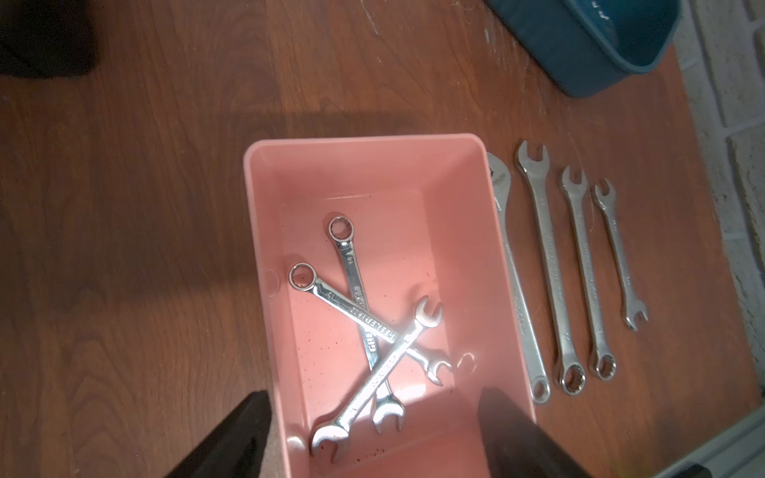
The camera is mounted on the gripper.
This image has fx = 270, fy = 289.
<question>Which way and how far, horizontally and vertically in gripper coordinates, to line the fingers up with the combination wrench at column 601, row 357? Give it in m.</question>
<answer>Move the gripper 0.249m right and 0.154m down.</answer>
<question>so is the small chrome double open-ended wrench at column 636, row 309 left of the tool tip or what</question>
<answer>No</answer>
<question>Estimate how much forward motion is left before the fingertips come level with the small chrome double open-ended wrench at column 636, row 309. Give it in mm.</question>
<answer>Something like 192mm.</answer>
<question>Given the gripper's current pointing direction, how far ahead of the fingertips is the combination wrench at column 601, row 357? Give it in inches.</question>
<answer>5.8in ahead.</answer>
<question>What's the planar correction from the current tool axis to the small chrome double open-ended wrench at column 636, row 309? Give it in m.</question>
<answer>Move 0.314m right and 0.127m down.</answer>
